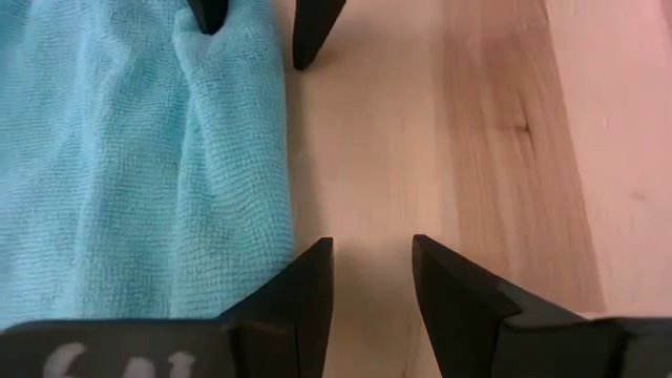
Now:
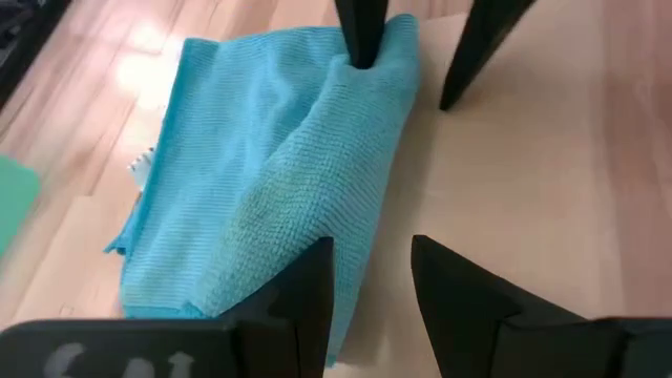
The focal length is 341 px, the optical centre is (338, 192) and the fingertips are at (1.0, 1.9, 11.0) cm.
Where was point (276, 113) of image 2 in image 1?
[113, 81]
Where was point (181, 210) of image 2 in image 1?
[3, 207]
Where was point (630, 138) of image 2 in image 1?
[465, 91]
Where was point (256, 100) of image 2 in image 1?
[86, 65]
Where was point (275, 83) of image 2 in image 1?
[106, 43]
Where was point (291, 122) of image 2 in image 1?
[131, 90]
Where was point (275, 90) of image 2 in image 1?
[107, 52]
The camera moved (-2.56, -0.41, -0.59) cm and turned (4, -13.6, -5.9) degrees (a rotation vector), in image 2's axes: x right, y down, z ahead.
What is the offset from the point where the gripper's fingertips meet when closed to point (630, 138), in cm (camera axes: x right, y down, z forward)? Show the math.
In image 1: (465, 91)
Lens distortion: small
With the camera's turn undone = (465, 91) rotated by (-4, 13.6, 5.9) degrees = (575, 124)
Shift in x = 575 − 630 = -55 px
Pixels from centre = 575 − 338 = 237 px
Depth = (focal length × move right − pixels from centre × move ahead) ÷ shift = (341 × (-2.56) − 237 × (-0.59)) ÷ (-55) = (-872.96 − (-139.83)) ÷ (-55) = -733.13 ÷ (-55) = 13.3 cm
Right of the camera = (x − centre x) × depth ÷ focal length = (630 − 338) × 13.3 ÷ 341 = 11.4 cm
Down from the camera = (y − centre y) × depth ÷ focal length = (138 − 192) × 13.3 ÷ 341 = -2.1 cm
From the fingertips = (right, down, depth) − fingertips = (11.4, -2.1, 13.3) − (1.0, 1.9, 11.0) = (10.4, -4.0, 2.3) cm
Is that point where the fingertips would close? no
